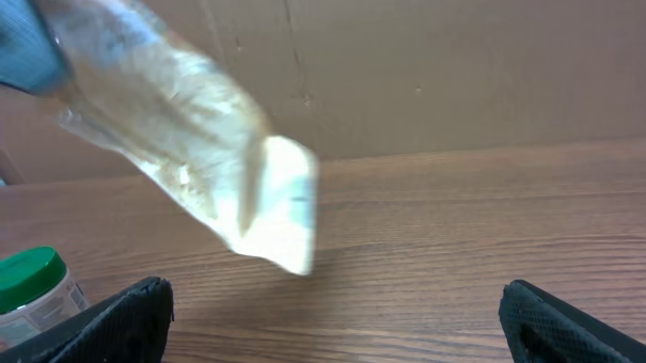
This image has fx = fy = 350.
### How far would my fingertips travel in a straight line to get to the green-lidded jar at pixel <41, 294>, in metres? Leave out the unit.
0.362

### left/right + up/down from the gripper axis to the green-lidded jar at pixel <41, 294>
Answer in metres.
left 0.276; down 0.165

